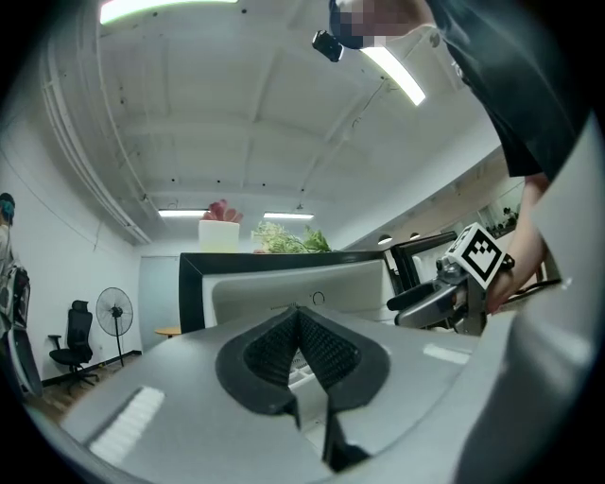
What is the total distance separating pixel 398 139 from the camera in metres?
2.65

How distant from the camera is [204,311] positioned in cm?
10.6

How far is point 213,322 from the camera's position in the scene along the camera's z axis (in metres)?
0.11

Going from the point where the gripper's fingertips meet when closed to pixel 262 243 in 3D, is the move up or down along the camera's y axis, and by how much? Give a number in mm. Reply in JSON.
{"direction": "up", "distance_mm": 48}

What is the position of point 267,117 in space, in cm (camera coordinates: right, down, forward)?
(-66.4, -237.5, 221.1)

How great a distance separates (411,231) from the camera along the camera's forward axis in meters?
4.30

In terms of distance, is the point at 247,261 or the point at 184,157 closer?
the point at 247,261

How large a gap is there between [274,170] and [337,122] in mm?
1952

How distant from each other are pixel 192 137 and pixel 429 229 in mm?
6959

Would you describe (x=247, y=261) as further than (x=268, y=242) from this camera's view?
No

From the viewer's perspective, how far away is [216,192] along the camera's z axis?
3598mm

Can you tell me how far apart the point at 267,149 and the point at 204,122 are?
56.96 inches

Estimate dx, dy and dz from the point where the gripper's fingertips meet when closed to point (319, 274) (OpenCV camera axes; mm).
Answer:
(16, -3, 96)

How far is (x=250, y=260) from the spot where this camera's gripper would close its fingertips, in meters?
0.08

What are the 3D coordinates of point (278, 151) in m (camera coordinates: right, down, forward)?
(-0.568, -2.101, 3.030)

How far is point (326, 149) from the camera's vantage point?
318.4 cm

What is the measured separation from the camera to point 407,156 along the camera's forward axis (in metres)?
2.89

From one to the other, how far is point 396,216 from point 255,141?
4.13 metres

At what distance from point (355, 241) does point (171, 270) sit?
6184mm

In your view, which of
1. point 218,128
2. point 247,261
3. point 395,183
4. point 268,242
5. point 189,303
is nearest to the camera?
point 189,303

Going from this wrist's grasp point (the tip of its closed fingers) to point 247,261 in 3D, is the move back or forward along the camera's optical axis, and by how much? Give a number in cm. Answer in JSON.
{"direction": "forward", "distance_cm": 3.5}

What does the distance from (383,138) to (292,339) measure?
13.812ft

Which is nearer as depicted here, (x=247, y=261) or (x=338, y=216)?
(x=247, y=261)

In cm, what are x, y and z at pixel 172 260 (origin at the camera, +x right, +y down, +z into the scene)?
(-402.4, 62.3, 349.7)

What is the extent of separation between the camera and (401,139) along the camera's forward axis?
2.63 m

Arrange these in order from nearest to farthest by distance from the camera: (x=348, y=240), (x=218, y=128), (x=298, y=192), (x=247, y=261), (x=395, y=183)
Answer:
1. (x=247, y=261)
2. (x=218, y=128)
3. (x=395, y=183)
4. (x=298, y=192)
5. (x=348, y=240)

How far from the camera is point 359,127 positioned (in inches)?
100.03
